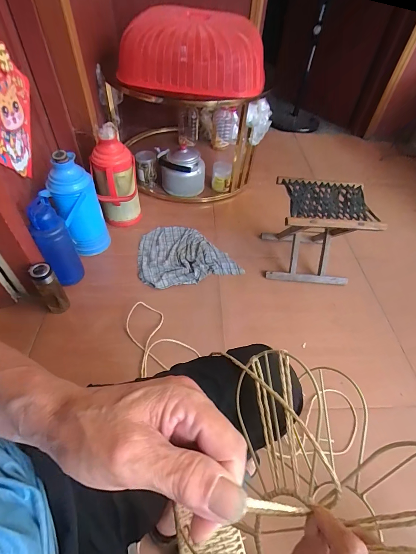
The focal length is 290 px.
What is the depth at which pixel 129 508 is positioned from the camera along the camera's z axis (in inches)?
13.67

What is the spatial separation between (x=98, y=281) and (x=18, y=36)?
73.0cm

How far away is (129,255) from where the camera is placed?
3.687 ft

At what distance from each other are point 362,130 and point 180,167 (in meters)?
1.397

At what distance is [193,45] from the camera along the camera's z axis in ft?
4.027

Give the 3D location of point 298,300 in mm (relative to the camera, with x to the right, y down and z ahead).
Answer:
(325, 85, 1027)

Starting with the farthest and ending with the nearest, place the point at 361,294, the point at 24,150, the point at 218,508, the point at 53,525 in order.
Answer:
1. the point at 361,294
2. the point at 24,150
3. the point at 53,525
4. the point at 218,508

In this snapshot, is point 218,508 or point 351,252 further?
point 351,252

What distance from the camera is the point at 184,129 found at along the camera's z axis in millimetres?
1796

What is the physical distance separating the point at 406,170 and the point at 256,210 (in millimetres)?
1138

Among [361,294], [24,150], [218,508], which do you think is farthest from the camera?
[361,294]

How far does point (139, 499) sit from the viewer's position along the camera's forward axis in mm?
350

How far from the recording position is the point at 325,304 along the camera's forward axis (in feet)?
3.343

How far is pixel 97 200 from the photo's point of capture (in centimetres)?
97.7

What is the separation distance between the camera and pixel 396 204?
156.9 centimetres

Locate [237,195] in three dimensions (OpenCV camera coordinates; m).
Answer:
(0.149, -0.409, 1.427)

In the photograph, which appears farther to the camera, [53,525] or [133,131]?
[133,131]

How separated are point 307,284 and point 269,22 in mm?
1927

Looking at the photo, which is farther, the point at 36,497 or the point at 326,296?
the point at 326,296

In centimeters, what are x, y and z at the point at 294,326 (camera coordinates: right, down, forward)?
(29.8, 17.0, 97.6)

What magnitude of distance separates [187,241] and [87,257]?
0.398 metres

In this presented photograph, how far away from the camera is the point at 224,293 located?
1.032 meters

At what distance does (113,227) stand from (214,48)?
79.3 cm
